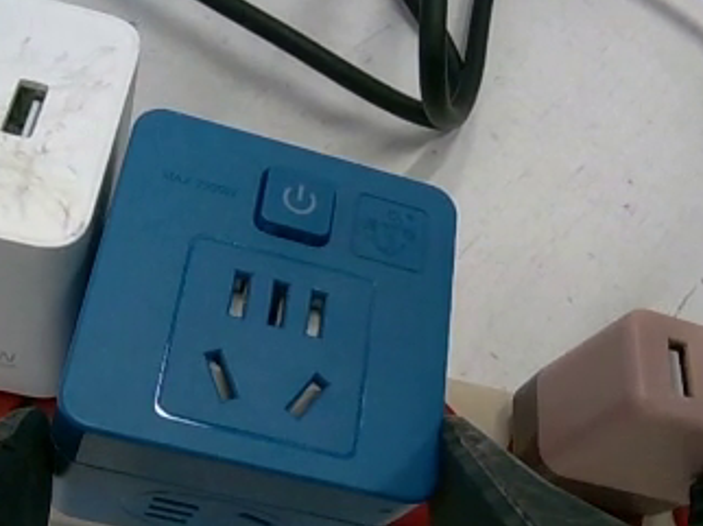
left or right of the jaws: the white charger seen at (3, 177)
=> Easy: left.
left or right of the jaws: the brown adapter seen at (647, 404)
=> Easy: right.
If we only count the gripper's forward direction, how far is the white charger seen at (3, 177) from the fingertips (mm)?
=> 24 mm along the approach axis.
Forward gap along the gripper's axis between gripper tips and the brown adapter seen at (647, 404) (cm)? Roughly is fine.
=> It's 1 cm.
